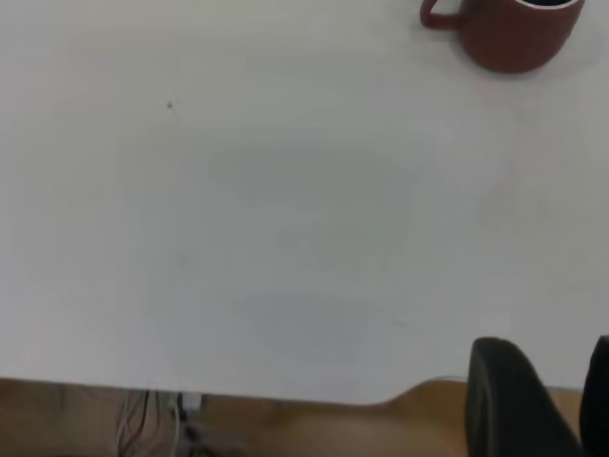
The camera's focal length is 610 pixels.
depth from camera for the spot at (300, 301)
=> 48 centimeters
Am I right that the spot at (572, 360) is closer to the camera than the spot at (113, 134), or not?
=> yes
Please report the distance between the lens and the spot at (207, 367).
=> 46 centimeters
